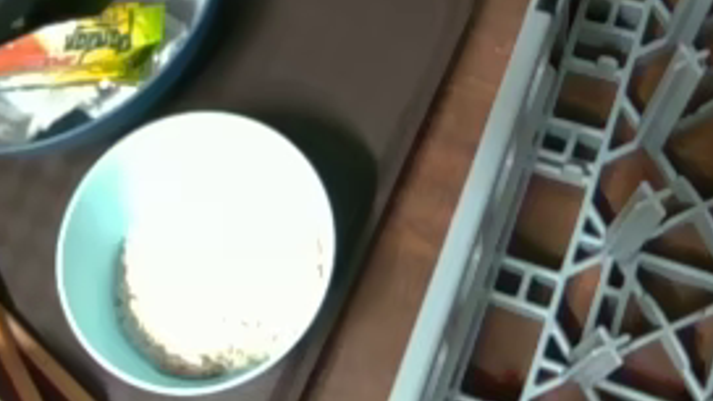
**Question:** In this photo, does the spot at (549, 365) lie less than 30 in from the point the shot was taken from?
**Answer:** yes

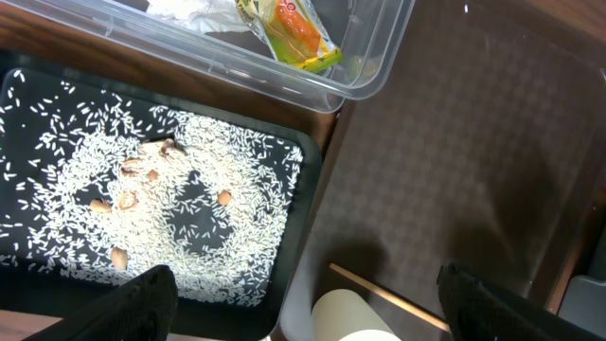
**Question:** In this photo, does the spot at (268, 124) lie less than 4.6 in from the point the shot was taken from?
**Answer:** no

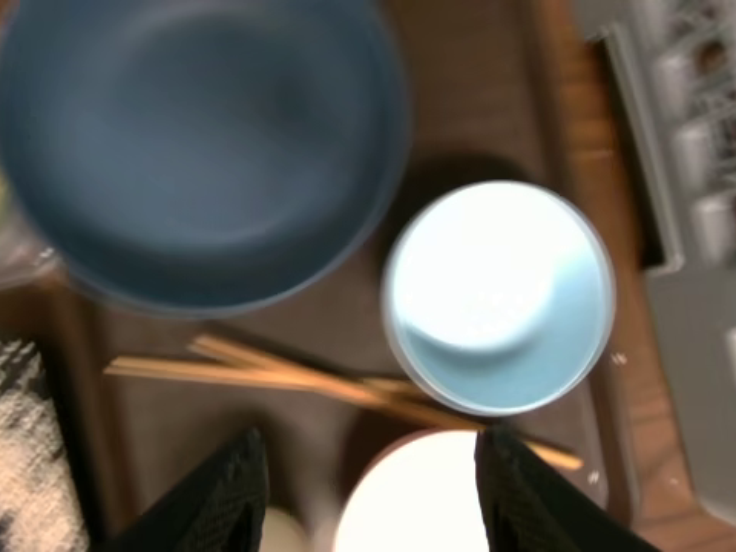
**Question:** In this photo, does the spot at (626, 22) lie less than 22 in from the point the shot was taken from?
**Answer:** yes

